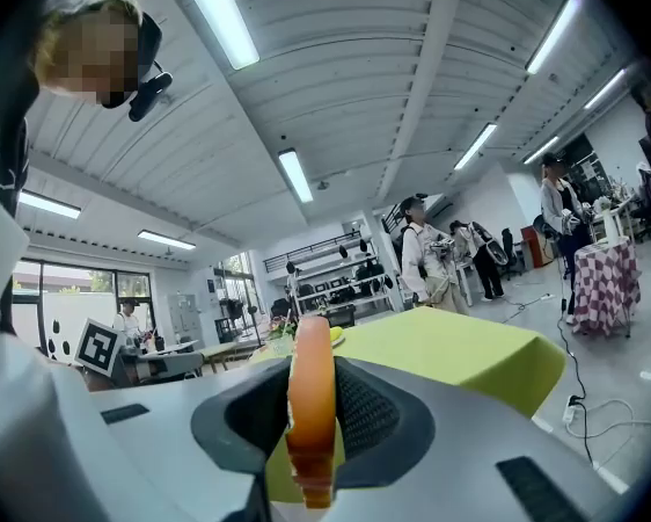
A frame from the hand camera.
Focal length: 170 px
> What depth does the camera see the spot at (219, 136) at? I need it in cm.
157.0 cm
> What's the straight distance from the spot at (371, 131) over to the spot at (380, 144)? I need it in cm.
36.4 cm
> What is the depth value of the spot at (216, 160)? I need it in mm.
1864 mm
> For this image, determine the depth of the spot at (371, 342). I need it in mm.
558 mm
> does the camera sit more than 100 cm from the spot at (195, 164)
Yes
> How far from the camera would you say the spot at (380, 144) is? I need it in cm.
250.9 cm
